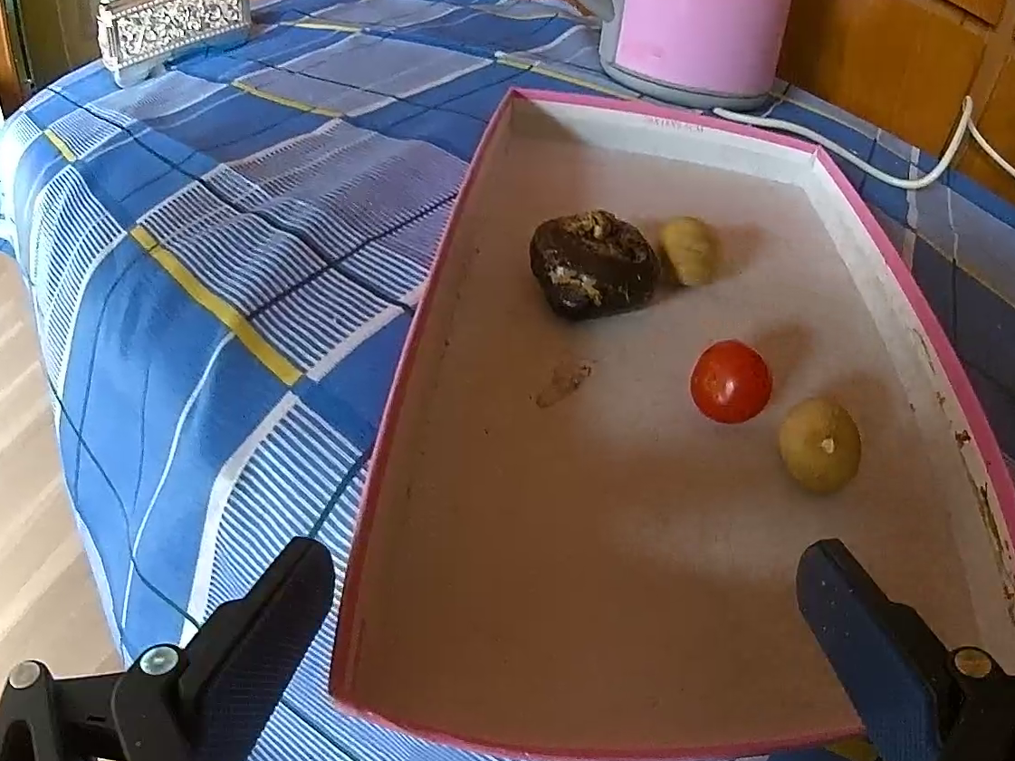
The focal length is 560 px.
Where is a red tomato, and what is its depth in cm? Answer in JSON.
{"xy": [732, 380], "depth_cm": 16.2}
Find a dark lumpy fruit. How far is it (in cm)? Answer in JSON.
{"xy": [591, 263], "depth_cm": 18.7}
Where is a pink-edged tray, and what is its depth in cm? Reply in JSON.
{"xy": [570, 577], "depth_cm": 13.7}
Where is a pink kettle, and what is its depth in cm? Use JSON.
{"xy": [692, 9], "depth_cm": 32.6}
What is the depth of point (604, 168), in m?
0.282
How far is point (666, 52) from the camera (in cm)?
35.2
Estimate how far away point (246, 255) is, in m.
0.206
